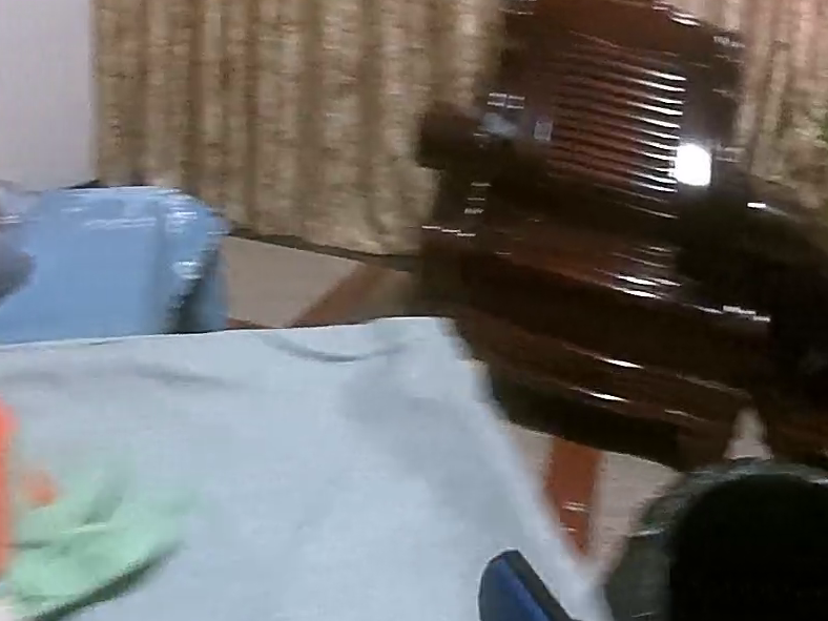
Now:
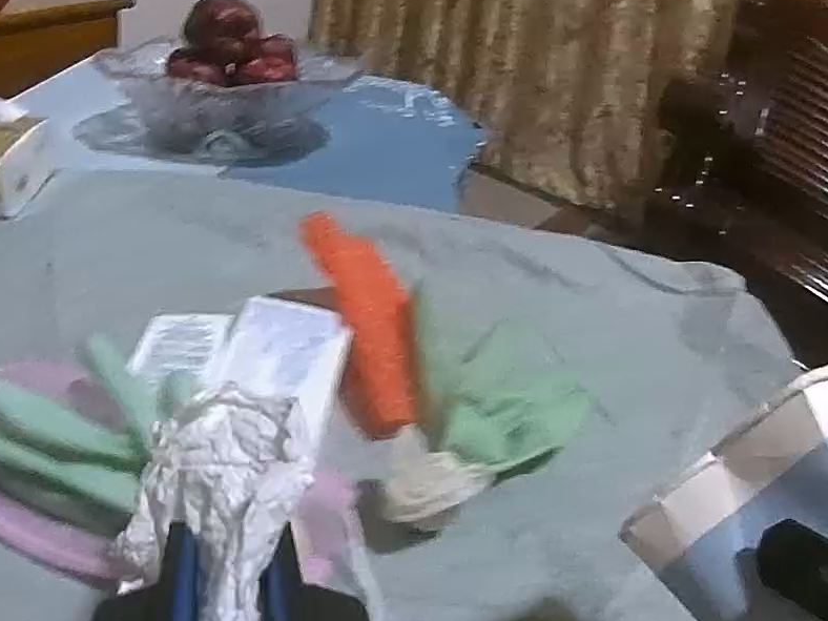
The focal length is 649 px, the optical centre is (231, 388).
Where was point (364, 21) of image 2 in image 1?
[145, 117]
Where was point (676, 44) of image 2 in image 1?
[449, 74]
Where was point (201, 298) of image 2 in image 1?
out of view
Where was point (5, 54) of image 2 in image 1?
out of view
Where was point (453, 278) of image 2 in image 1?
[88, 408]
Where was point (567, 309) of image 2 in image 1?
[206, 413]
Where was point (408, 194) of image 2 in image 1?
[90, 319]
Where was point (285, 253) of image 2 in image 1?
out of view
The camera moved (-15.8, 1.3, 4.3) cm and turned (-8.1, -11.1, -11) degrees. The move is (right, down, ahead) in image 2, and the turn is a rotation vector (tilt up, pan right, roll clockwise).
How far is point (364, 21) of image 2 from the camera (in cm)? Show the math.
In image 1: (145, 117)
Lens distortion: too large to triangulate
Depth ~ 215.8 cm
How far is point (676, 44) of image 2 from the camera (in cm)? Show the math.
In image 1: (449, 74)
Lens distortion: too large to triangulate
Depth ~ 143.0 cm
